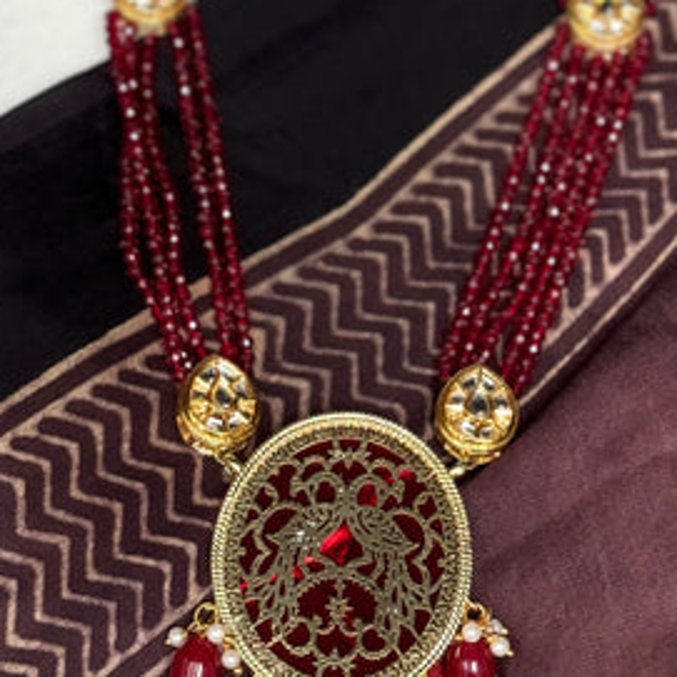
From the viewpoint of this photo, the maroon bead strand at (x=141, y=153) is 26.4 inches away.
Seen from the camera, the gold spacer bead at (x=218, y=408) lies at a depth of 25.2 inches.
The real-world distance between the maroon bead strand at (x=141, y=153) and the long beaded necklace at (x=363, y=480) is approximately 3.4 inches.
From the viewpoint of this photo, the long beaded necklace is 25.1 inches away.
